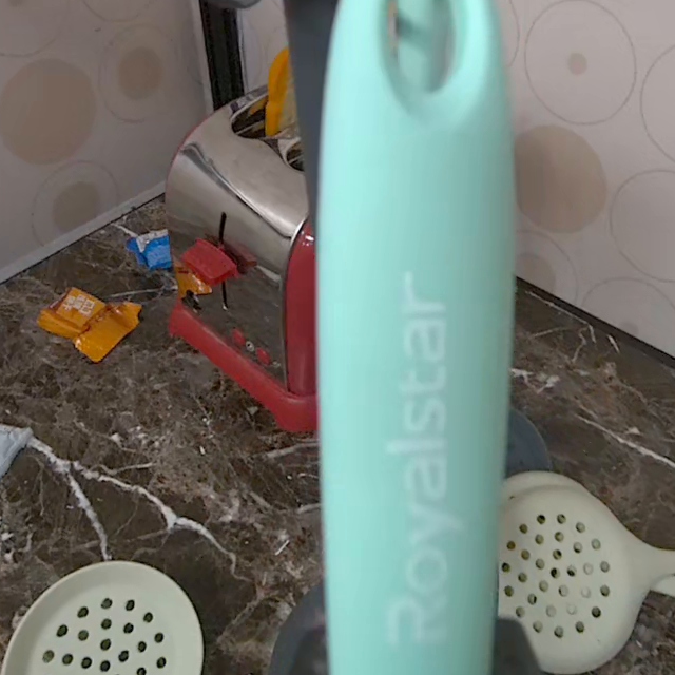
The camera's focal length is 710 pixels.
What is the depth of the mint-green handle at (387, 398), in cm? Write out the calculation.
Physical span ≈ 2.0 cm
Edges: (318, 400), (508, 395)
Apparent span = √((508 − 318)² + (400 − 395)²) = 190 px
Distance = focal length × physical span / apparent span = 710 × 2.0 / 190 = 7.5 cm
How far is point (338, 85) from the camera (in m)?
0.072
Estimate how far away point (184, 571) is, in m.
0.477
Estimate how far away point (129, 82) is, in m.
0.791
